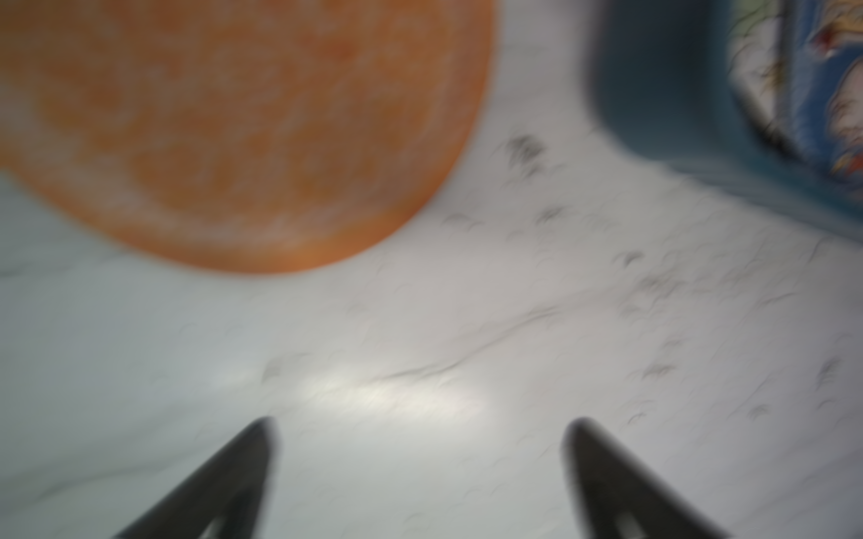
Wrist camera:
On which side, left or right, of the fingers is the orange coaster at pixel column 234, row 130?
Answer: left
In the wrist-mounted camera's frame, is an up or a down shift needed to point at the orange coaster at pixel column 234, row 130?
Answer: up
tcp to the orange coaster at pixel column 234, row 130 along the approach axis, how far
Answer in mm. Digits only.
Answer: 70
